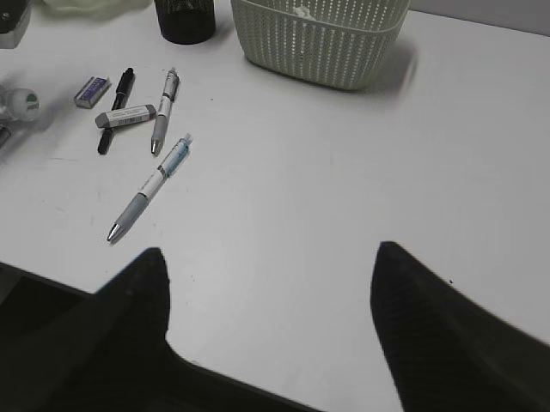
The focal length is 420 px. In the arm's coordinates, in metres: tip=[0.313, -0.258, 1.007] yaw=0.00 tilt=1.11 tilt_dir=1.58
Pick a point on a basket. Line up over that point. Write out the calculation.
Basket: at (317, 34)
Going straight down, the gripper lands: below the picture
Error right in the picture ≈ 0.054 m
Error up in the picture ≈ 0.365 m
Picture right, in the arm's axes = (cos(yaw), sin(yaw)) = (cos(0.00), sin(0.00)) = (1.000, 0.000)
Picture up, in the arm's axes = (-sin(yaw), cos(yaw)) = (0.000, 1.000)
Move = error right × picture right + error up × picture up = 0.054 × (1.000, 0.000) + 0.365 × (0.000, 1.000) = (0.054, 0.365) m
Target = tip + move = (0.313, -0.258) + (0.054, 0.365) = (0.367, 0.107) m
Length of the move = √(0.054² + 0.365²) = 0.369 m
Lined up before moving (within 0.02 m)? 0.369 ≥ 0.02, so no
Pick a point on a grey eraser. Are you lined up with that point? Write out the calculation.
Grey eraser: at (125, 116)
Going straight down, the gripper lands: below the picture
Error right in the picture ≈ -0.155 m
Error up in the picture ≈ 0.299 m
Picture right, in the arm's axes = (cos(yaw), sin(yaw)) = (cos(0.00), sin(0.00)) = (1.000, 0.000)
Picture up, in the arm's axes = (-sin(yaw), cos(yaw)) = (0.000, 1.000)
Move = error right × picture right + error up × picture up = -0.155 × (1.000, 0.000) + 0.299 × (0.000, 1.000) = (-0.155, 0.299) m
Target = tip + move = (0.313, -0.258) + (-0.155, 0.299) = (0.158, 0.041) m
Length of the move = √((-0.155)² + 0.299²) = 0.337 m
Lined up (within 0.02 m)? 0.337 ≥ 0.02, so no
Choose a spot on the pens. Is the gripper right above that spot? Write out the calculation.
Pens: at (148, 190)
Going straight down, the gripper lands: below the picture
Error right in the picture ≈ -0.120 m
Error up in the picture ≈ 0.205 m
Picture right, in the arm's axes = (cos(yaw), sin(yaw)) = (cos(0.00), sin(0.00)) = (1.000, 0.000)
Picture up, in the arm's axes = (-sin(yaw), cos(yaw)) = (0.000, 1.000)
Move = error right × picture right + error up × picture up = -0.120 × (1.000, 0.000) + 0.205 × (0.000, 1.000) = (-0.120, 0.205) m
Target = tip + move = (0.313, -0.258) + (-0.120, 0.205) = (0.193, -0.053) m
Length of the move = √((-0.120)² + 0.205²) = 0.238 m
Lined up (within 0.02 m)? 0.238 ≥ 0.02, so no
